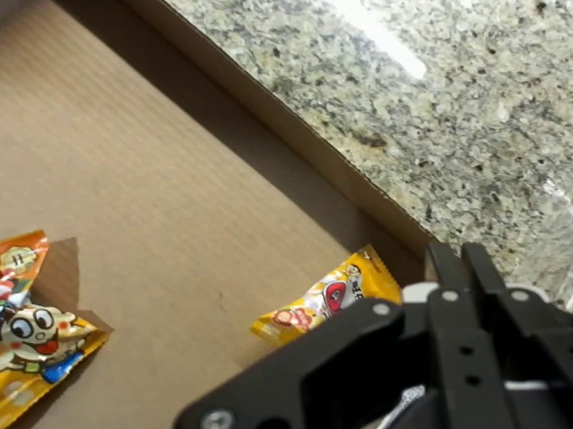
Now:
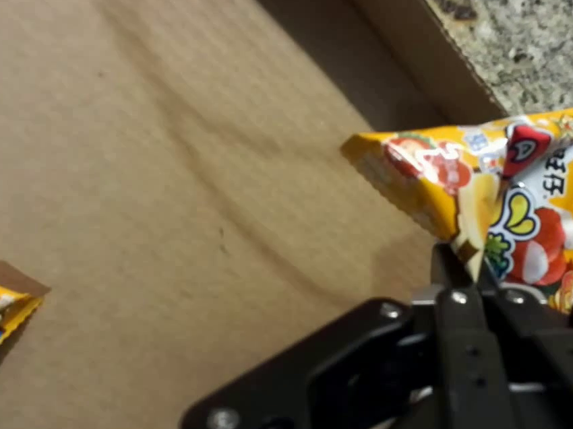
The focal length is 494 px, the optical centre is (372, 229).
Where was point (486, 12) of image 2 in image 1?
[392, 140]
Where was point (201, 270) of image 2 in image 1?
[208, 317]
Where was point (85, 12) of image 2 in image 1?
[143, 171]
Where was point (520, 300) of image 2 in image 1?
on the gripper
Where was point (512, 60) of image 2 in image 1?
[418, 165]
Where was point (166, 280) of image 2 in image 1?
[185, 324]
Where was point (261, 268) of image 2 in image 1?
[249, 315]
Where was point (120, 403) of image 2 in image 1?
[153, 415]
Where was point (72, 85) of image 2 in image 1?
[134, 209]
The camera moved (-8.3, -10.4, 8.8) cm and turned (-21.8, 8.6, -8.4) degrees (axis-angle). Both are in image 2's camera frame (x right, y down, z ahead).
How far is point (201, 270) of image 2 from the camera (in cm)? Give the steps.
Same point in image 1: (208, 317)
Lens distortion: small
Without the rotation = (208, 317) rotated by (21.8, -8.6, 8.4) degrees = (119, 93)
Parallax in y = 93 - 270 = -177 px
Pixels from centre = 93 - 229 = -136 px
Depth = (focal length · move down - pixels from centre · move ahead) / parallax = (494 · (-10.4) - (-136) · 8.8) / (-177) = (-5137.6 - (-1196.8)) / (-177) = -3940.8 / (-177) = 22.3 cm
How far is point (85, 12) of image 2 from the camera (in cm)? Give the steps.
Same point in image 1: (143, 171)
Lens distortion: small
Without the rotation = (143, 171) rotated by (21.8, -8.6, 8.4) degrees = (30, -106)
Parallax in y = -106 - 12 = -118 px
Pixels from centre = -106 - 229 = -335 px
Depth = (focal length · move down - pixels from centre · move ahead) / parallax = (494 · (-10.4) - (-335) · 8.8) / (-118) = (-5137.6 - (-2948)) / (-118) = -2189.6 / (-118) = 18.6 cm
